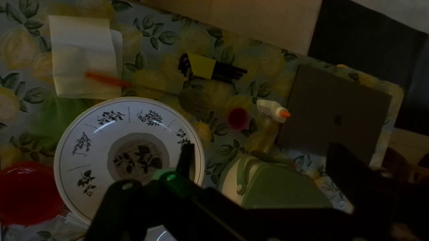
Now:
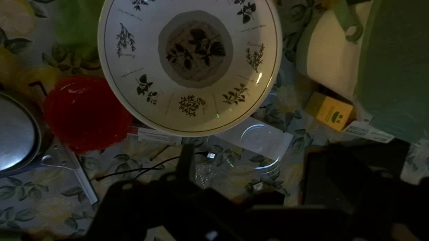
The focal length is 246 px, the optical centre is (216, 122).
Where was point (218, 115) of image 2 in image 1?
hidden
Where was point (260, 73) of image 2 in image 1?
hidden
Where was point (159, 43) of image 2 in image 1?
[110, 149]
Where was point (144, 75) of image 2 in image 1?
[89, 171]
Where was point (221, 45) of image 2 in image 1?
[160, 161]
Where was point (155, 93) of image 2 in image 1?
[94, 186]
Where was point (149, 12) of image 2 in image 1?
[110, 127]
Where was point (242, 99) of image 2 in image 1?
hidden
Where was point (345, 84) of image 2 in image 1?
hidden
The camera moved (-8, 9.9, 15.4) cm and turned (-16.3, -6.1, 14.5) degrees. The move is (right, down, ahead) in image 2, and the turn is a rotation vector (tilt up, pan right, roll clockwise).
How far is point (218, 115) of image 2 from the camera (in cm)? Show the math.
Same point in image 1: hidden, so can't triangulate
Estimated depth ≈ 52.7 cm
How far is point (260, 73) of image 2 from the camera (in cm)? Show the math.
Same point in image 1: hidden, so can't triangulate
Estimated depth ≈ 51.2 cm
